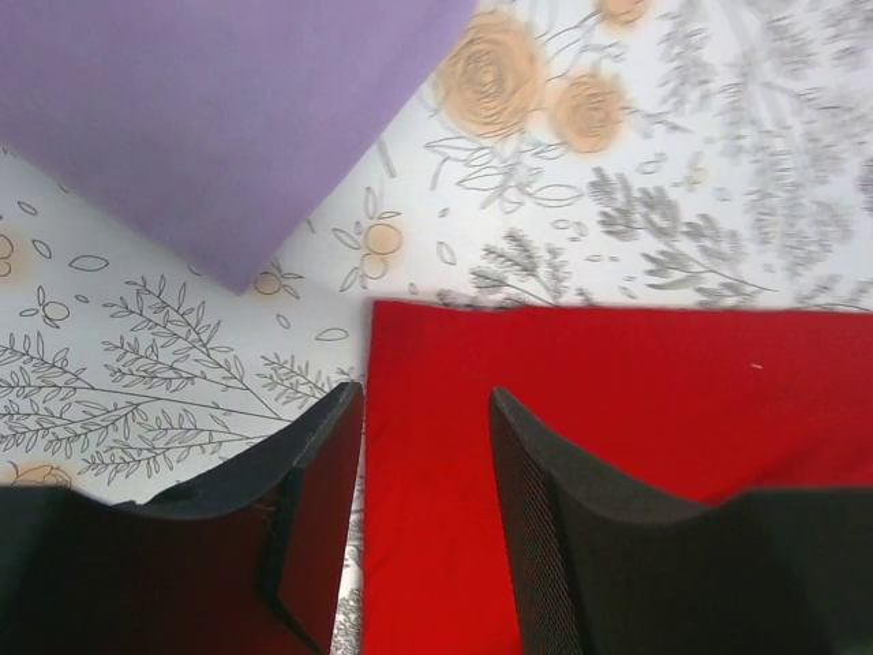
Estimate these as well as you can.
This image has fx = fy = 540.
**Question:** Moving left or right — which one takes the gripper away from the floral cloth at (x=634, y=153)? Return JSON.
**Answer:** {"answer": "left"}

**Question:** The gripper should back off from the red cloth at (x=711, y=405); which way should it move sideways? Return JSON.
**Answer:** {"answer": "left"}

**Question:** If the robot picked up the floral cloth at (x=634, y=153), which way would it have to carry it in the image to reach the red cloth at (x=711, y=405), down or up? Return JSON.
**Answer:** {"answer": "down"}

